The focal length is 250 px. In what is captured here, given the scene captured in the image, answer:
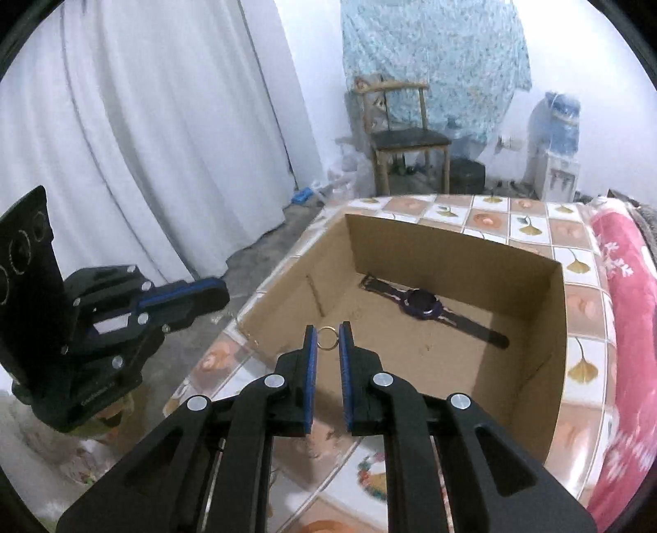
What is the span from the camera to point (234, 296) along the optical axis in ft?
3.89

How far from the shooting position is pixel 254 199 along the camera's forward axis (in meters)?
1.49

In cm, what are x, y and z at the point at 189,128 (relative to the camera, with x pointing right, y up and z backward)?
(-70.0, 72.6, -100.9)

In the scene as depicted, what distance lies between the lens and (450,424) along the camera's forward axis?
2.29 inches

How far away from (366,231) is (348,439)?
27.2 centimetres

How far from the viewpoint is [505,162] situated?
1.38m

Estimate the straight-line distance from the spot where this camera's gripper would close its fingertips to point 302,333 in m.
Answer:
0.21

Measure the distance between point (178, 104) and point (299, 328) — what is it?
129.2 centimetres

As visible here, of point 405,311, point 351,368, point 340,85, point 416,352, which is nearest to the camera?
point 351,368

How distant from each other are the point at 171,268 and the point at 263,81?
4.346 feet

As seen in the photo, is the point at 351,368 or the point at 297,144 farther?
the point at 297,144

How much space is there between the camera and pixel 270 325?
0.923 feet

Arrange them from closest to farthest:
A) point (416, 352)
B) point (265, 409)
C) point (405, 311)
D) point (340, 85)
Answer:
point (265, 409) → point (416, 352) → point (405, 311) → point (340, 85)

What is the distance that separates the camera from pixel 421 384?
0.26m

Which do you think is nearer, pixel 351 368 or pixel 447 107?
pixel 351 368

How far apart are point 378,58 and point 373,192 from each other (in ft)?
3.46

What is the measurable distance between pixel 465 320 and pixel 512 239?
0.23 meters

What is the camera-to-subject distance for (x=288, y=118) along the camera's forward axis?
57.64 inches

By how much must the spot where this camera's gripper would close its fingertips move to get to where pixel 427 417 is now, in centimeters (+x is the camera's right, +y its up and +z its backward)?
(2.8, -0.6, 6.9)

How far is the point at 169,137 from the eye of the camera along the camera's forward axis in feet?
3.09

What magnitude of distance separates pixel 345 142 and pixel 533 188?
1510 mm

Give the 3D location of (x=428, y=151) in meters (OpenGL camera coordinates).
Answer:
(0.671, 0.772, -1.420)

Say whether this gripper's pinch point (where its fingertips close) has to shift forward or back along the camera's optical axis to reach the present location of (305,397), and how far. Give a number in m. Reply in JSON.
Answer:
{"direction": "back", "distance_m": 0.056}

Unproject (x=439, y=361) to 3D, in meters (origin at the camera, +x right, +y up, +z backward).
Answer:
(0.138, -0.111, -0.270)

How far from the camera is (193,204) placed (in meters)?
1.16

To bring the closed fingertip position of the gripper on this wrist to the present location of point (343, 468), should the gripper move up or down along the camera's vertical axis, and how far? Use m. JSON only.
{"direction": "down", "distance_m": 0.175}
